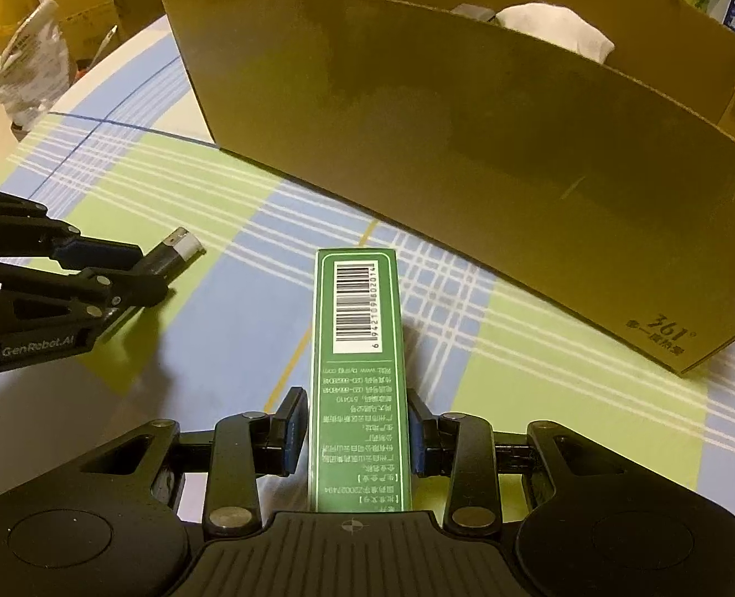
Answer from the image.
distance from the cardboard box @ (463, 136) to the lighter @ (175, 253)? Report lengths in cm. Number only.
16.4
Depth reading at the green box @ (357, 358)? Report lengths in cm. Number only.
11.6
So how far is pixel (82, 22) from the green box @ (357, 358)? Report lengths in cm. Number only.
127.9
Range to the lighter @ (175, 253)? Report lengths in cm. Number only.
21.6
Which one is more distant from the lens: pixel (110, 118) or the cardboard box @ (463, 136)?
pixel (110, 118)
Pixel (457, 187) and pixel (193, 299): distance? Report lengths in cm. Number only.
14.7
